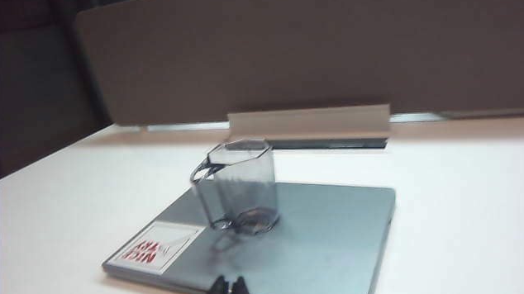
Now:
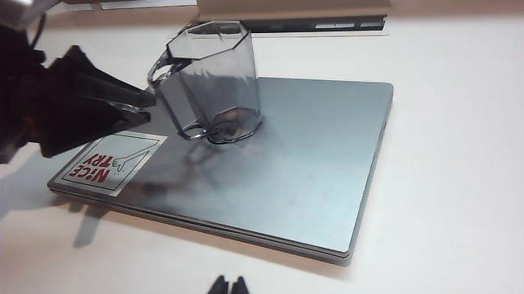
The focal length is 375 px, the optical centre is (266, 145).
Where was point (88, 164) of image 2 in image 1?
[137, 249]
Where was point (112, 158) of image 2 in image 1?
[158, 244]
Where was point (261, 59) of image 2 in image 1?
[280, 168]
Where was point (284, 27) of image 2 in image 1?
[302, 146]
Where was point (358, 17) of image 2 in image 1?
[363, 139]
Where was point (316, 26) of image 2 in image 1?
[329, 146]
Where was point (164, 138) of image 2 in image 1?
[203, 228]
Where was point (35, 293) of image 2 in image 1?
out of view
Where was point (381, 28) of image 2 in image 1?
[383, 147]
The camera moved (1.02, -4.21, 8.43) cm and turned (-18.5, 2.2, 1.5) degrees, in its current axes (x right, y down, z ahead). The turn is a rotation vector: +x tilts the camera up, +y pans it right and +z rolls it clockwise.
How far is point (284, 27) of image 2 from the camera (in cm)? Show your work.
Same point in image 1: (302, 146)
Lens distortion: small
With the camera's turn undone = (302, 146) rotated by (18.5, -2.2, -1.5) degrees = (287, 20)
Shift in y = 20 - 27 = -7 px, too small to triangulate
Estimated depth ≈ 64.4 cm
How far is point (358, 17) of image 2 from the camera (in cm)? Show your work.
Same point in image 1: (363, 139)
Lens distortion: small
With the camera's turn undone = (363, 139) rotated by (18.5, -2.2, -1.5) degrees = (351, 11)
Shift in x = 351 - 358 = -7 px, too small to triangulate
Estimated depth ≈ 61.6 cm
